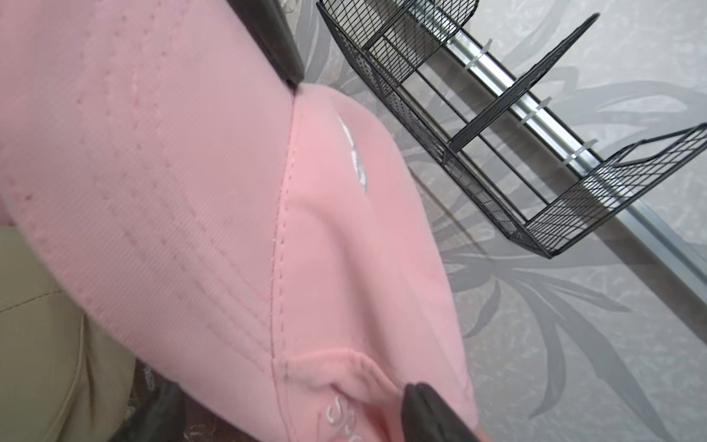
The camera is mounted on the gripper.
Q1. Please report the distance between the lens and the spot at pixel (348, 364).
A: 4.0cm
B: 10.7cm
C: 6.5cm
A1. B

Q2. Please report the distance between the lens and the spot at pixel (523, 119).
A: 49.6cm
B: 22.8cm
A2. A

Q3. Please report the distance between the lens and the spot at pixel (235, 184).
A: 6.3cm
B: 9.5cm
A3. B

